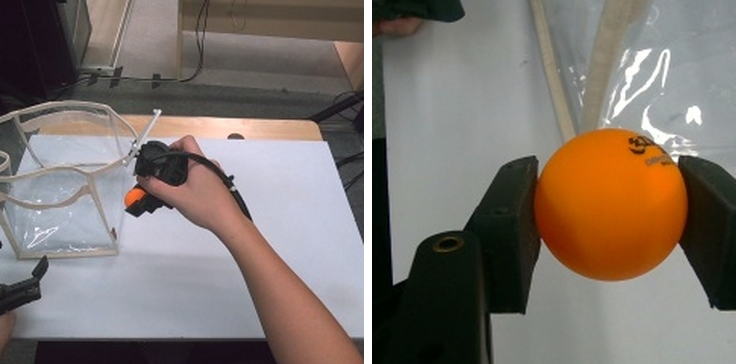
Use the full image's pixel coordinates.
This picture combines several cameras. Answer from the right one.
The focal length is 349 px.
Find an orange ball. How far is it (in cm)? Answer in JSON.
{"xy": [611, 206], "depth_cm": 8.9}
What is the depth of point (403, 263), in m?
0.28
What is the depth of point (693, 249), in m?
0.10
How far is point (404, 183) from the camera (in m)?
0.29
